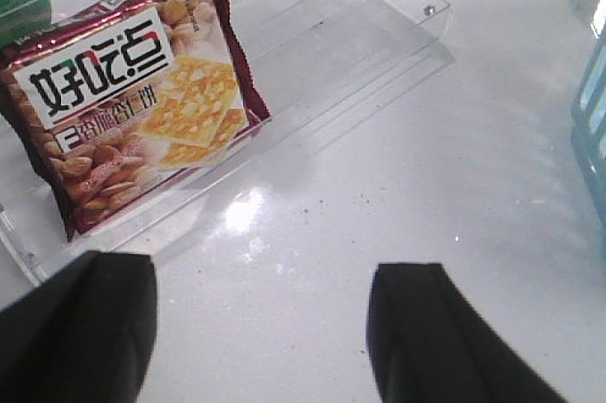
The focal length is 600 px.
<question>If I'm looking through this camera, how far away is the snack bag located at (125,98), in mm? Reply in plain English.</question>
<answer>From the viewpoint of this photo, the snack bag located at (125,98) is 325 mm away.</answer>
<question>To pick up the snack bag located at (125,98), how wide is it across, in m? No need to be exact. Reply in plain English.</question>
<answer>To fit around the snack bag located at (125,98), the fingers should spread 0.14 m.</answer>
